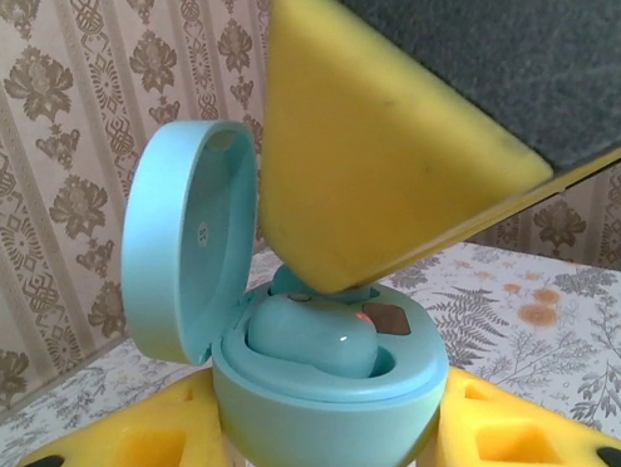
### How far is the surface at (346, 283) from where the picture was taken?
~2.6 in.

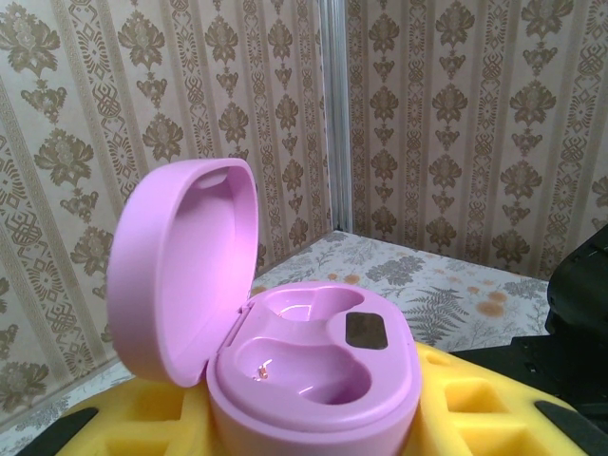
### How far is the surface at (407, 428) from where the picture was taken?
~2.4 in.

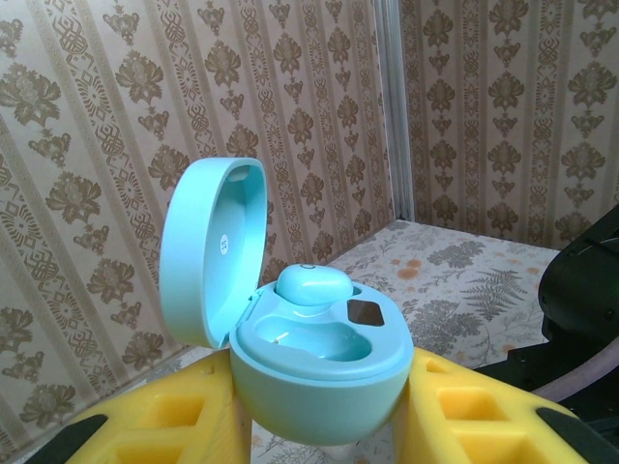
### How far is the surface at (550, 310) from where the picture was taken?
~8.0 in.

